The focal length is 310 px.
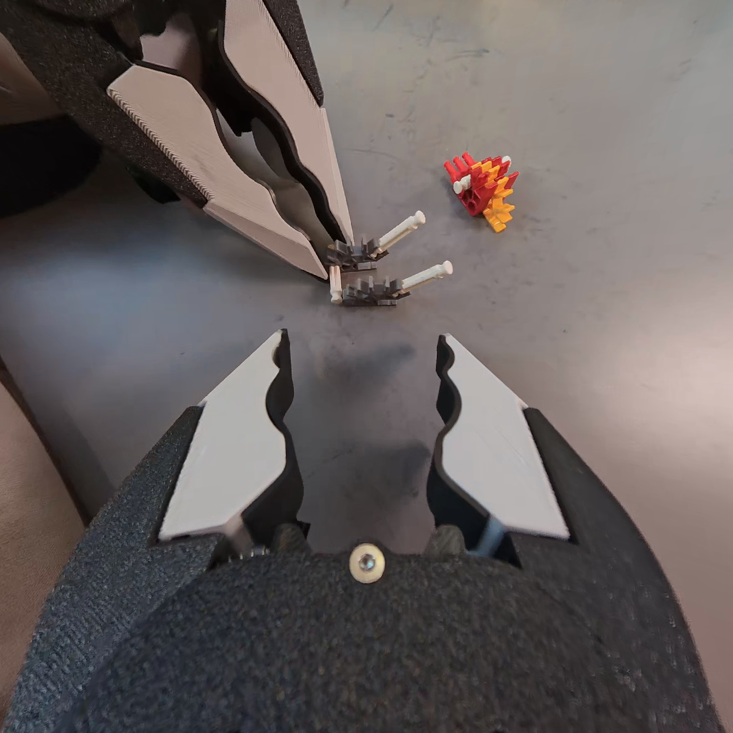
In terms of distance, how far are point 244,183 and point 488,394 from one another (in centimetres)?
12.8

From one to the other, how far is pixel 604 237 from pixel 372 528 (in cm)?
20.2

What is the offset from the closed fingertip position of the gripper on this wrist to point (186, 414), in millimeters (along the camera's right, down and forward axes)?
(-52, 28, -64)

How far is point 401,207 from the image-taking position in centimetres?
18.1

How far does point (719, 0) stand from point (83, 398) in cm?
46.3

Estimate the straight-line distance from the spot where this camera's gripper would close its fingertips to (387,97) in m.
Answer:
0.163

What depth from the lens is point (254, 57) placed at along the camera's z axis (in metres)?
0.119

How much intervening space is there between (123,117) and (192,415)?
107 mm

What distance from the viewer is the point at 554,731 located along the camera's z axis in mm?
37

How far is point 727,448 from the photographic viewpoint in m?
0.150

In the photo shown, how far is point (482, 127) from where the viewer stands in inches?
7.47

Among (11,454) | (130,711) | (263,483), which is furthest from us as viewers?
(11,454)

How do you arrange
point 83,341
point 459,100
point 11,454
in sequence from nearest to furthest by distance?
1. point 11,454
2. point 83,341
3. point 459,100

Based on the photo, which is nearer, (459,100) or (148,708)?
(148,708)

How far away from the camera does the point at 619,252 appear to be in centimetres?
17.1

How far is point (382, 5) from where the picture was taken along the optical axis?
210mm

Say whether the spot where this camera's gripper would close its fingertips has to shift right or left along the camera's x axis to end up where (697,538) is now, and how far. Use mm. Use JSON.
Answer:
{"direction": "right", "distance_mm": 154}

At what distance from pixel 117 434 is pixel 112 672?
0.499 feet

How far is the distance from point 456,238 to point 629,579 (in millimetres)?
165

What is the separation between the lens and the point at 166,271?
17.7cm

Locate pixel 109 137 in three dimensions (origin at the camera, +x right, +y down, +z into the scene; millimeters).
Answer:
(-88, -79, 106)

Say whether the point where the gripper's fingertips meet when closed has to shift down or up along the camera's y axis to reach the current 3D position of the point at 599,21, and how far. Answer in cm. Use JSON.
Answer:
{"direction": "up", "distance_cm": 21.2}

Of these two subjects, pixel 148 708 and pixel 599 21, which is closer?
pixel 148 708

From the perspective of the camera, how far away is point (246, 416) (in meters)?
0.087

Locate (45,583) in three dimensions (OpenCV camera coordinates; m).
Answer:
(-0.122, 0.082, 0.117)

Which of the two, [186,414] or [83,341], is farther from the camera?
[83,341]

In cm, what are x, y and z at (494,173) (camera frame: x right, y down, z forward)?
(6.7, -10.0, 16.0)
